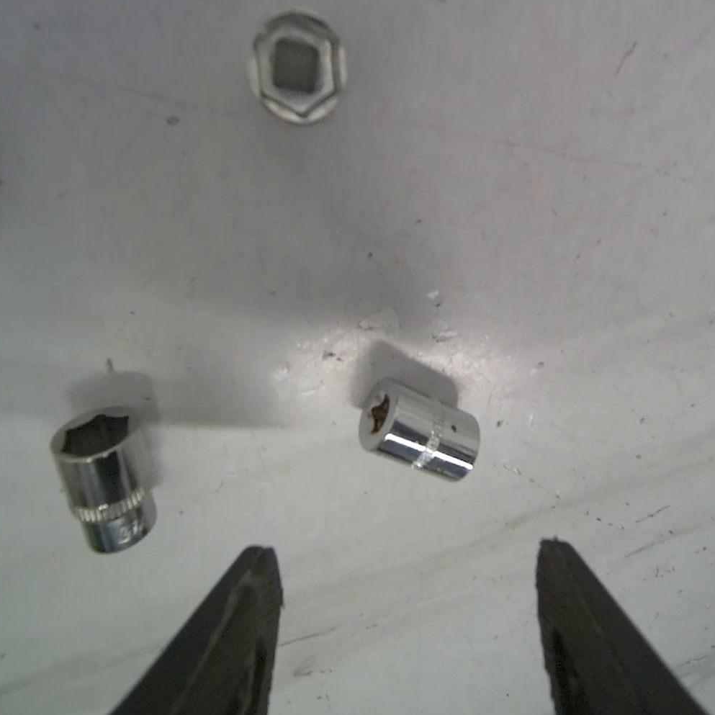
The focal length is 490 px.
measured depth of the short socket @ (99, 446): 0.096 m
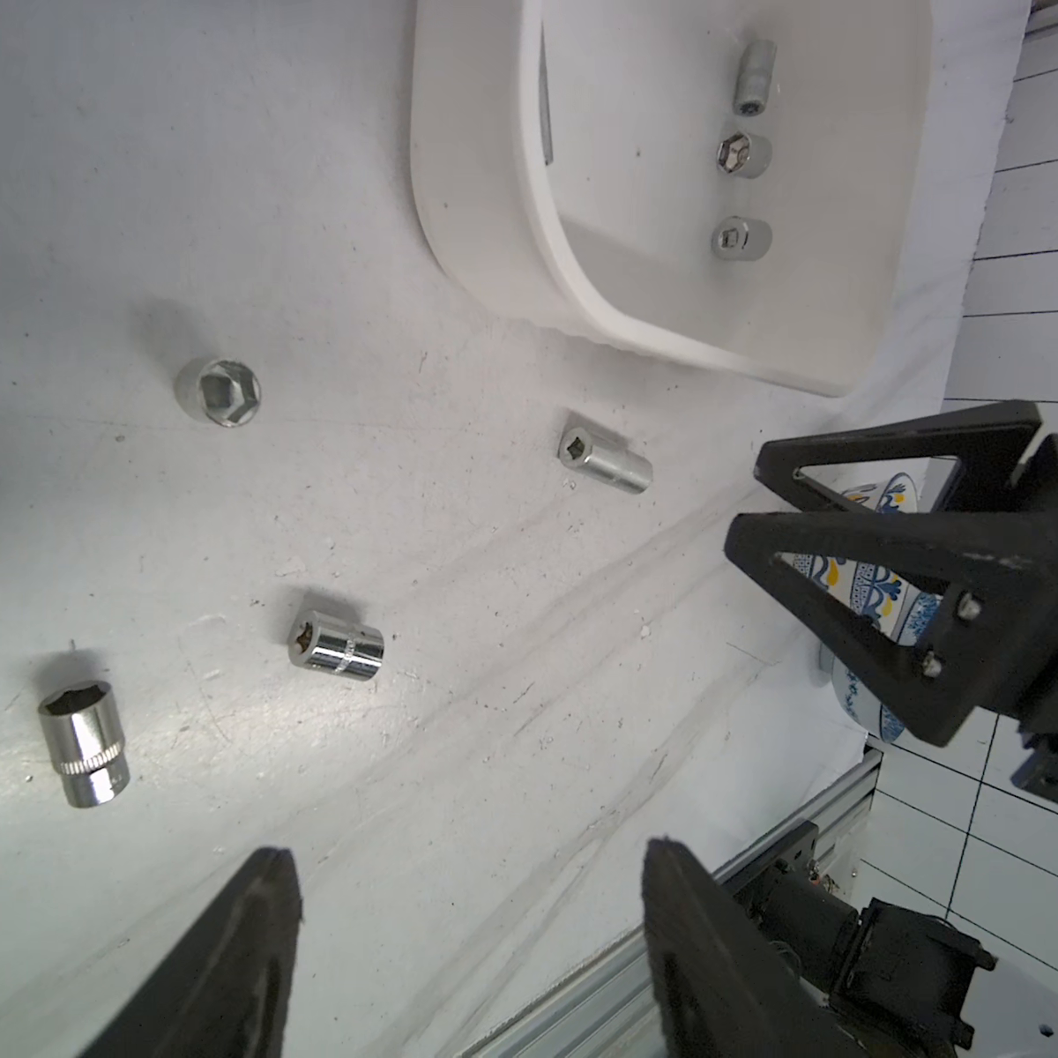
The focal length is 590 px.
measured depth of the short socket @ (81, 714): 0.142 m
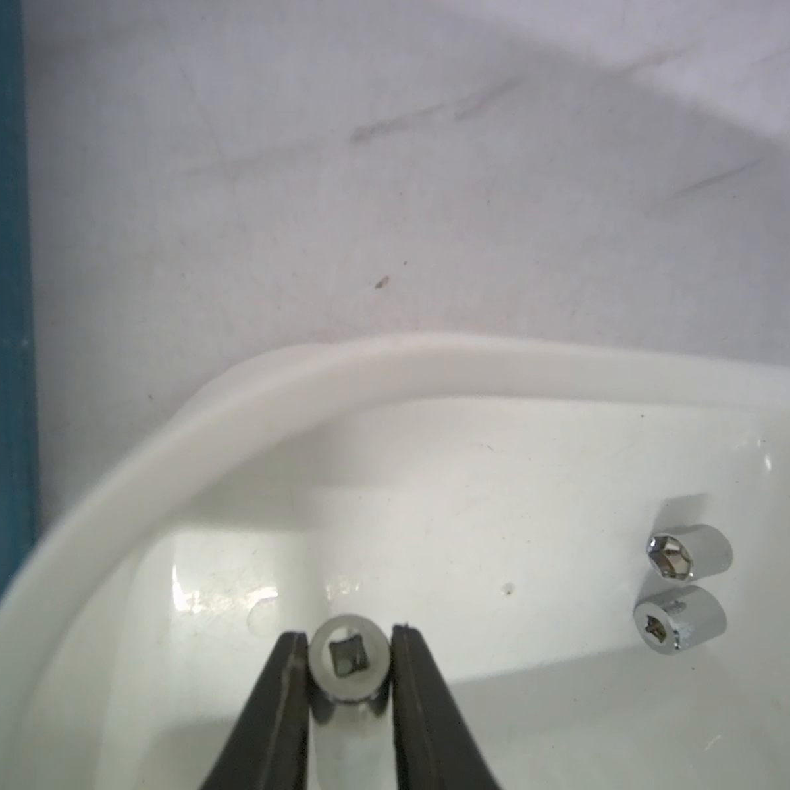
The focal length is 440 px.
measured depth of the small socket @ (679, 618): 0.157 m
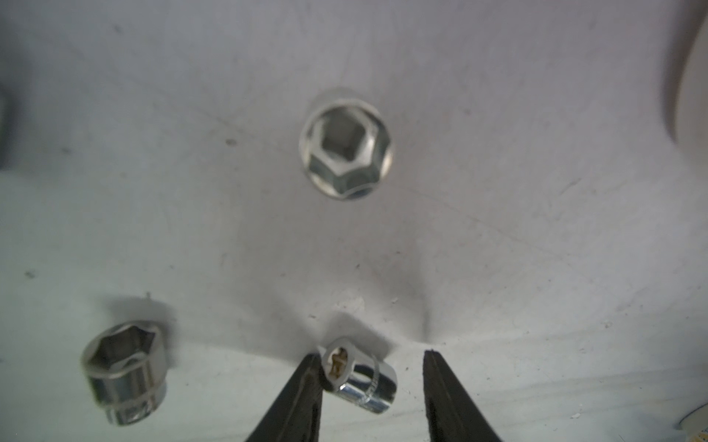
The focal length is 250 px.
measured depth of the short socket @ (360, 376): 0.086 m
